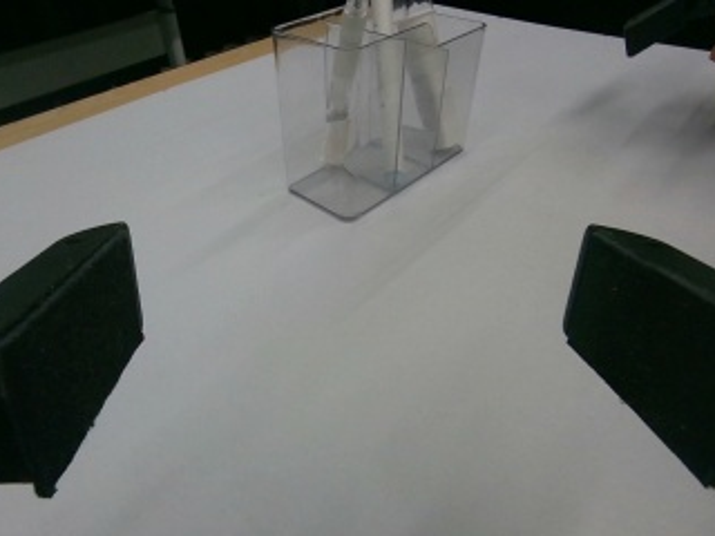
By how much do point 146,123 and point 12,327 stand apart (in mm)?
394

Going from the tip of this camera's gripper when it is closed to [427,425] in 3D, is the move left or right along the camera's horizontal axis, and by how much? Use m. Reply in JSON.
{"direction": "right", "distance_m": 0.027}

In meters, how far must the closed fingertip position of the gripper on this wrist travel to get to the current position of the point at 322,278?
0.150

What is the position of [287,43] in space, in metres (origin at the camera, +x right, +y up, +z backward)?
(-0.037, 0.117, -0.250)

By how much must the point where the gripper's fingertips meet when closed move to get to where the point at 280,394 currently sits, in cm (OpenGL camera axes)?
(-3.4, -5.2, -9.4)

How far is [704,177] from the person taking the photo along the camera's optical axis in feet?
1.106

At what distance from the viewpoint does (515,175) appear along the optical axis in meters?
0.340

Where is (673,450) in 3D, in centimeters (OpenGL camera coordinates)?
(4.8, -2.8, -7.8)

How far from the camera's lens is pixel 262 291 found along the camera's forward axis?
9.93 inches

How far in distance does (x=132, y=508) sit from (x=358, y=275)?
14.9cm

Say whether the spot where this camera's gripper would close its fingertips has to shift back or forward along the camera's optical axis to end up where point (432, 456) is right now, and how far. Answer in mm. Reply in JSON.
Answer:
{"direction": "forward", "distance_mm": 74}

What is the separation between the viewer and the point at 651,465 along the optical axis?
18.6 cm

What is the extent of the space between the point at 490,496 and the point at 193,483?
0.108m

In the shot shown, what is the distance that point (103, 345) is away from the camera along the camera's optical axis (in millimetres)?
78

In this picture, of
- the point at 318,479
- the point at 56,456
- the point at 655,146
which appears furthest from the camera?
the point at 655,146

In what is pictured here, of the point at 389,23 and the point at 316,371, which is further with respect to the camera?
the point at 389,23

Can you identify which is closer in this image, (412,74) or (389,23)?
(412,74)

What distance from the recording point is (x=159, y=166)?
350mm

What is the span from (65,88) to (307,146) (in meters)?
1.683

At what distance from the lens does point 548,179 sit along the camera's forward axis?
33.5 cm

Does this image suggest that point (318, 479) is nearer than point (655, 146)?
Yes

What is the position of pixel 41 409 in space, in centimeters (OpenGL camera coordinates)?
(-4.4, -2.0, -6.4)

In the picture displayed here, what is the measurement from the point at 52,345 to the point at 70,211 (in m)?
0.286

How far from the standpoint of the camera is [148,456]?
0.598ft

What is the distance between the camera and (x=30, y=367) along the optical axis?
0.061m

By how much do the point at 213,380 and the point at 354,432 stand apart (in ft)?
0.217

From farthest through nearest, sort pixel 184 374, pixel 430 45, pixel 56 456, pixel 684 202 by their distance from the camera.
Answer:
1. pixel 684 202
2. pixel 430 45
3. pixel 184 374
4. pixel 56 456
